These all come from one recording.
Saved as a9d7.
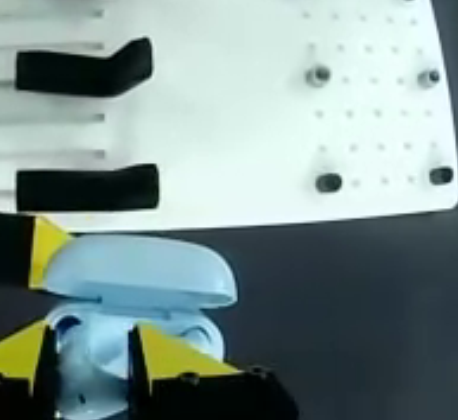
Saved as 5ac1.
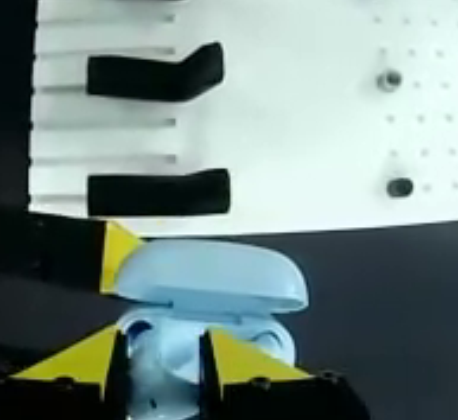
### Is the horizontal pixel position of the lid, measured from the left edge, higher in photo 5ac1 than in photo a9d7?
Yes

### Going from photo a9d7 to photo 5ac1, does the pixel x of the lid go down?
No

